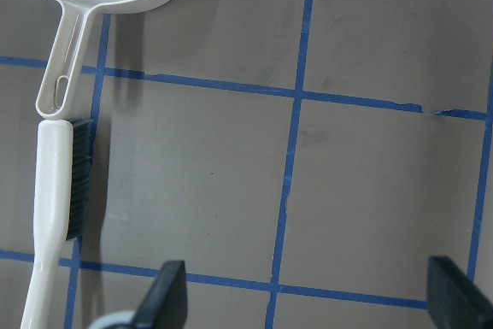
Prompt: Sideways move to line up with the white brush handle near x=54, y=153, please. Answer in inches.
Response: Probably 10.1in left.

Prompt: How far in front of the tool tip does the white brush handle near x=54, y=153 sit along the tool axis, ignoring sideways offset (inches)?
Response: 10.8in or so.

